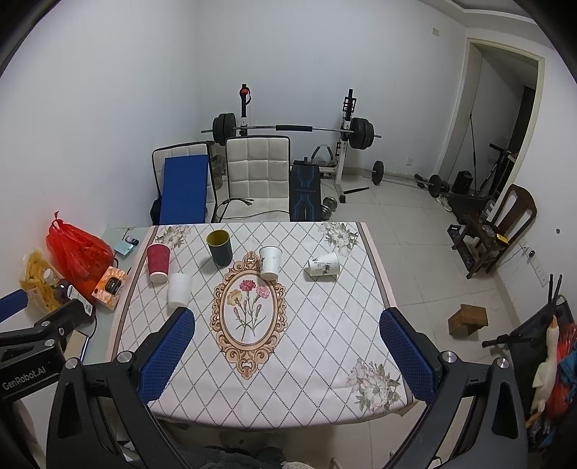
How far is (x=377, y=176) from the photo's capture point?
2465 mm

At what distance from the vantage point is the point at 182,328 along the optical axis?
0.309 feet

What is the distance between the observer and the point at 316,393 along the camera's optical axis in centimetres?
45.0

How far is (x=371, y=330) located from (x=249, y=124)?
2228 mm

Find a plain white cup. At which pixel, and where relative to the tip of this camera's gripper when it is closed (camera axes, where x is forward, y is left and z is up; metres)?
[179,289], offset (0.461, 0.317, -0.099)

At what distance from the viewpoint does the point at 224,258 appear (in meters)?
0.69

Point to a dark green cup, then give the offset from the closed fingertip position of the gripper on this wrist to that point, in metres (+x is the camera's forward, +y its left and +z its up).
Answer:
(219, 247), offset (0.511, 0.202, 0.026)

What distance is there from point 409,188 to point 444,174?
76.2cm

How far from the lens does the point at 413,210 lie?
224.0 centimetres

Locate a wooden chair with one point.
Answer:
(505, 224)

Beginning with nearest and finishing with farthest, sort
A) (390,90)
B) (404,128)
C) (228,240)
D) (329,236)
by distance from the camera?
(228,240) < (329,236) < (390,90) < (404,128)

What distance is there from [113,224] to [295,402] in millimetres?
1131

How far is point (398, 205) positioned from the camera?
2283mm

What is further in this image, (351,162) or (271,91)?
(351,162)

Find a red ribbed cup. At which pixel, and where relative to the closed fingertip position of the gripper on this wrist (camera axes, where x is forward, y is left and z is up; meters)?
(158, 262), offset (0.504, 0.420, -0.022)

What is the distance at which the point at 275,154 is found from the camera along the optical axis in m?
1.30

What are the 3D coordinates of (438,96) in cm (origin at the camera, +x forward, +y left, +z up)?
(176.4, -186.2, 181.3)

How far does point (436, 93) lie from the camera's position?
175.0 cm

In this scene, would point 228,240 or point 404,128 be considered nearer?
point 228,240

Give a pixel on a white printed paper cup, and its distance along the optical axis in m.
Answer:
(269, 262), 0.656 m

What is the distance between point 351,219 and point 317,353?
5.584 feet

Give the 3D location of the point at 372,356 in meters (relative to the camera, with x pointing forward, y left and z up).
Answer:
(0.512, -0.232, -0.304)
